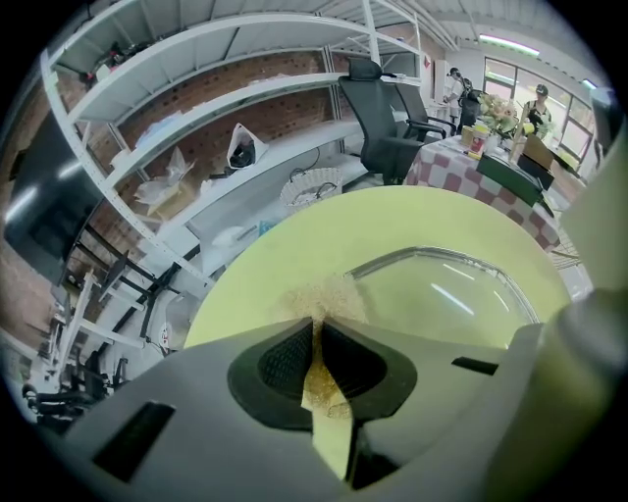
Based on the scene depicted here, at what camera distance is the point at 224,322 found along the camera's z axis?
0.502 ft

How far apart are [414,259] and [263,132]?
1.661 meters

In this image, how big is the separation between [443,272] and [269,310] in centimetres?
19.8

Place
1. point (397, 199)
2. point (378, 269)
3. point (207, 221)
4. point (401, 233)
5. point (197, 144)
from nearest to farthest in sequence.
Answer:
1. point (378, 269)
2. point (401, 233)
3. point (397, 199)
4. point (197, 144)
5. point (207, 221)

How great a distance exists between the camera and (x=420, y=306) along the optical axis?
0.121 metres

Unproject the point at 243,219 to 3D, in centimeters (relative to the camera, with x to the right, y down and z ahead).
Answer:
(-62.2, -24.2, 123.2)

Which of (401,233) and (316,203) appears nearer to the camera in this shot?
(401,233)

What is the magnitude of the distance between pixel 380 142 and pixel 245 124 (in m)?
1.189

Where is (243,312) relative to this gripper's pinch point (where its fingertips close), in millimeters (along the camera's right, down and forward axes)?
(-91, 25, 47)

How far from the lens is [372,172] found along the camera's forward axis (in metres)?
0.996

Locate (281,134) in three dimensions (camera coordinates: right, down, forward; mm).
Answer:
(-340, -1161, 1305)

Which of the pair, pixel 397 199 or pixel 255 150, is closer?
pixel 397 199

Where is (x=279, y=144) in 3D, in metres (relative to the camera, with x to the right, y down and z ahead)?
(-0.277, -0.814, 1.029)

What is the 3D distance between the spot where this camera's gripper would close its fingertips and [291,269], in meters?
0.082

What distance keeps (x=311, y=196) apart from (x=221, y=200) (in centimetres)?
93.9

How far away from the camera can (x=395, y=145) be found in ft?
2.111

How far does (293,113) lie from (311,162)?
585 mm

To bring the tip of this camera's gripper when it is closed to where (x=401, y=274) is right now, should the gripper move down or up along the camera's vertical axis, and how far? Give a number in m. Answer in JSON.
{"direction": "up", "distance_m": 0.024}

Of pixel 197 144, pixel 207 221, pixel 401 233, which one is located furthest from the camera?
pixel 207 221

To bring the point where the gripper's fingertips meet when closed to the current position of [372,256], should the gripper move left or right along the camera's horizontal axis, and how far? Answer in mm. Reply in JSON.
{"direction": "right", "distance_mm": 60}

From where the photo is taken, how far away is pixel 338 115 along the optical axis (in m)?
1.414

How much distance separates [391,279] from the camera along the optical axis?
0.143 meters

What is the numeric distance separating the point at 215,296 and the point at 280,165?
1.600 metres

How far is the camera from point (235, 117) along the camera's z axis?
96.7 cm

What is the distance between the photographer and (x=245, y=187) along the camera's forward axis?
1.387m

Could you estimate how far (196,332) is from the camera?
0.485 feet

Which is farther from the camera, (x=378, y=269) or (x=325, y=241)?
(x=325, y=241)
